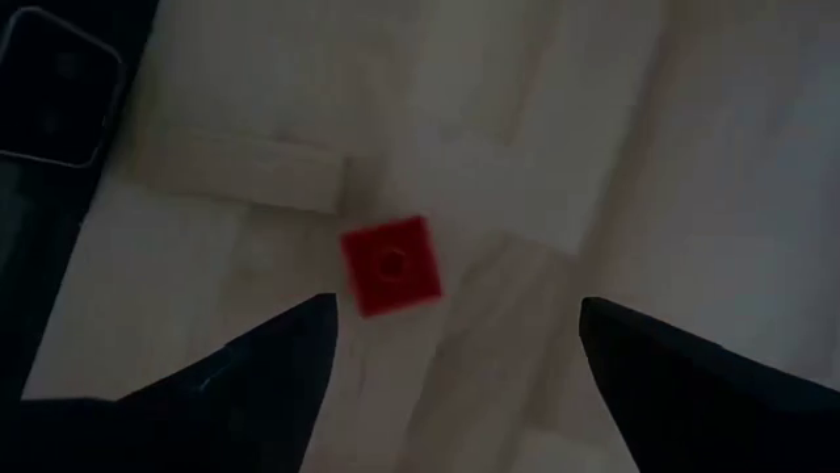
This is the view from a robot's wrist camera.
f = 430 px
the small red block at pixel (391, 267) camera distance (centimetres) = 15.5
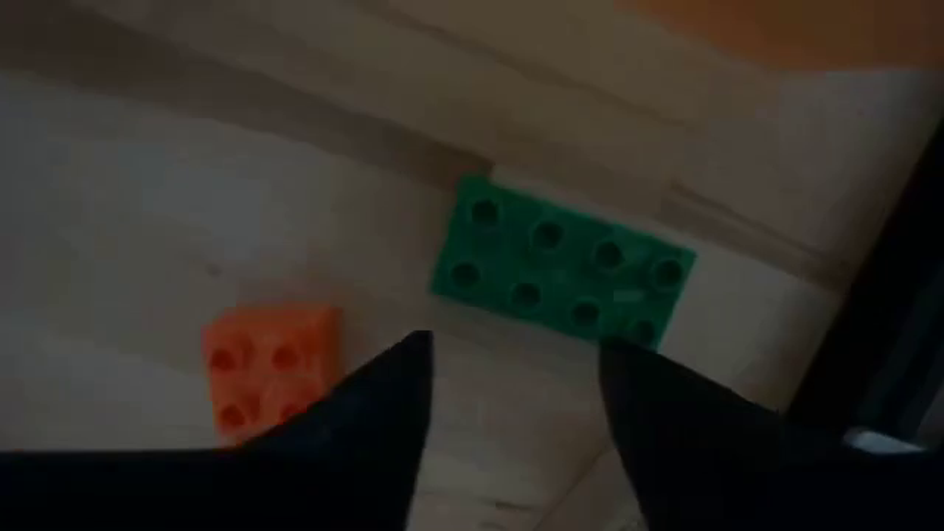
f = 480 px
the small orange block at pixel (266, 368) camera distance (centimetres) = 12.7
